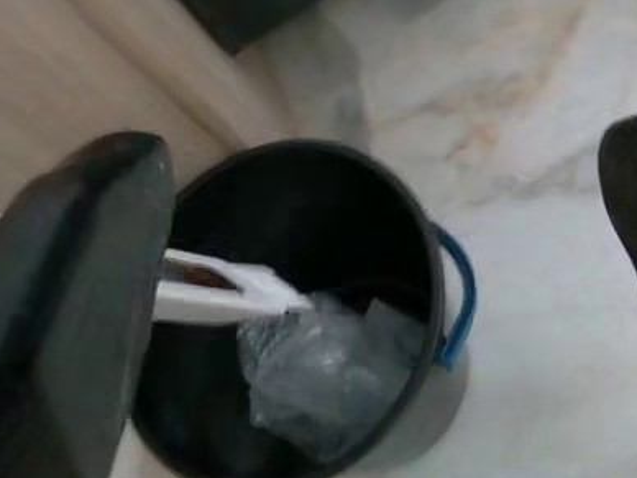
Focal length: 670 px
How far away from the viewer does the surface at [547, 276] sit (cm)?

The depth is 76.0 centimeters.

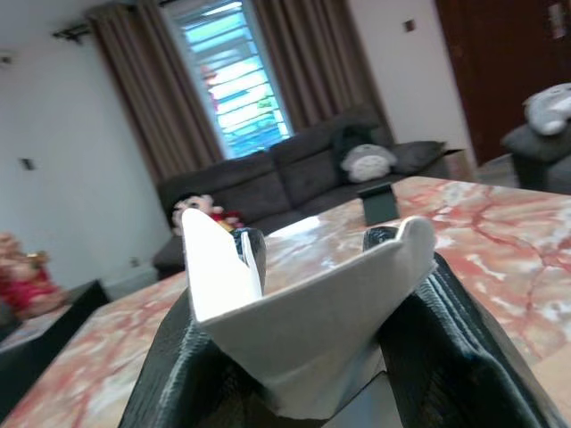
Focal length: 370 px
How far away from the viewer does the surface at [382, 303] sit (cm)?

The depth is 6.1 centimeters.

